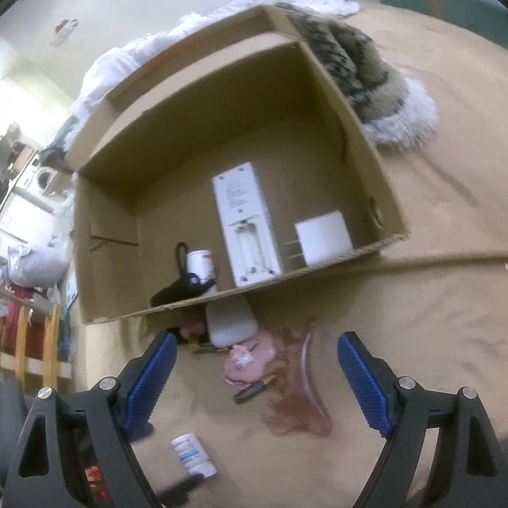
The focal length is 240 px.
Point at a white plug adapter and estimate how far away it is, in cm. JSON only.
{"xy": [323, 237], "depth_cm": 19.3}
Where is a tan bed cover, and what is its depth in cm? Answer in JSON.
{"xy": [456, 274], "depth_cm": 15.4}
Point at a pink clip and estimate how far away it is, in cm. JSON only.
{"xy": [247, 358], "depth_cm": 19.2}
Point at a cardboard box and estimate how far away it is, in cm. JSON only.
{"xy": [362, 129], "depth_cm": 11.7}
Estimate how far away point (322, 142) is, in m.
0.219
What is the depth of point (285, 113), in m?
0.226
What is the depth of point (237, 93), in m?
0.184
